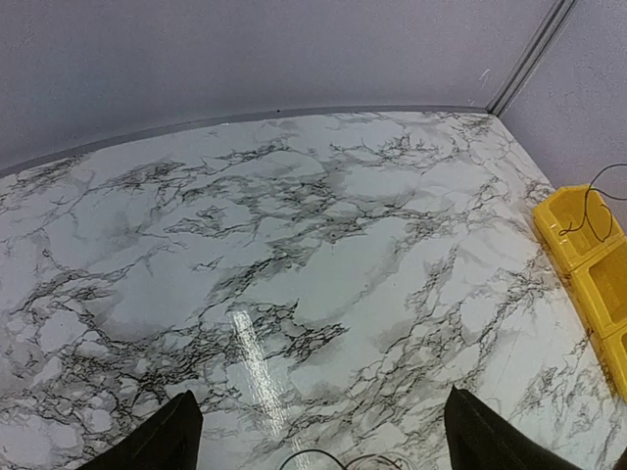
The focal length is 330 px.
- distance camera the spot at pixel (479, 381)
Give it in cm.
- about 31.9 centimeters
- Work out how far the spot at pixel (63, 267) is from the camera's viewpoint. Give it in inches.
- about 11.1 inches
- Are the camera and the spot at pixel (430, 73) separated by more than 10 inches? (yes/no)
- yes
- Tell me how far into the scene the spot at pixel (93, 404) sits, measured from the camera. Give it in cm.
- about 22.6 centimeters
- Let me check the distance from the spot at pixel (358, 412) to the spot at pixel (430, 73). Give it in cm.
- about 56.4 centimeters
